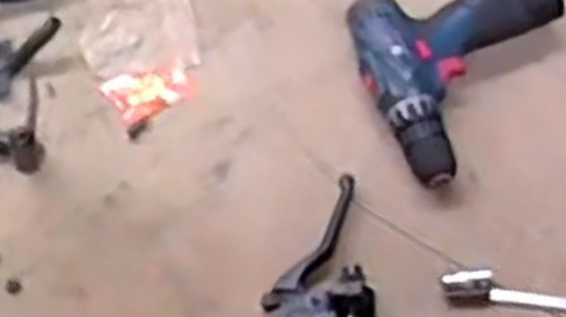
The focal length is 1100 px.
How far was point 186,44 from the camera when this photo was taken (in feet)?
3.313

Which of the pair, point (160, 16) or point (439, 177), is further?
point (160, 16)

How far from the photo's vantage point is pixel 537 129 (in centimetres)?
94.7

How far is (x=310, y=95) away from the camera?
0.971 metres

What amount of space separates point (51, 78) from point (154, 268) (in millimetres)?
211

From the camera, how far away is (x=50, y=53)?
997mm

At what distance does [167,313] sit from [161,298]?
0.043ft

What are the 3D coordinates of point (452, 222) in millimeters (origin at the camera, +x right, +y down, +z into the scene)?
(140, 53, 911)

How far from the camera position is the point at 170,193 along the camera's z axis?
0.924 meters

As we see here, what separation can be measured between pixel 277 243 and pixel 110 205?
0.144 meters

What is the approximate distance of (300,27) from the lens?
1.013m

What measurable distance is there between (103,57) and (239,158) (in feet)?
0.543

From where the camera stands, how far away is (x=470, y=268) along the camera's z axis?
34.34 inches

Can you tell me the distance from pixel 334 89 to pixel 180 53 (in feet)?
0.482

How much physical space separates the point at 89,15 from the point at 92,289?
0.276 m

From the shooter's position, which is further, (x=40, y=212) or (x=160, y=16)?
(x=160, y=16)

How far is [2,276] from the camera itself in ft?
2.913

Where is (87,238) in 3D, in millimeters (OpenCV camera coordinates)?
(-162, 67, 904)

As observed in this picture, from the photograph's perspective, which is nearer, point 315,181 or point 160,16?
point 315,181

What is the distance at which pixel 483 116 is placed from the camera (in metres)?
0.953

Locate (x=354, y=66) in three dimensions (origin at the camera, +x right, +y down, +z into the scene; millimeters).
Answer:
(63, -82, 976)
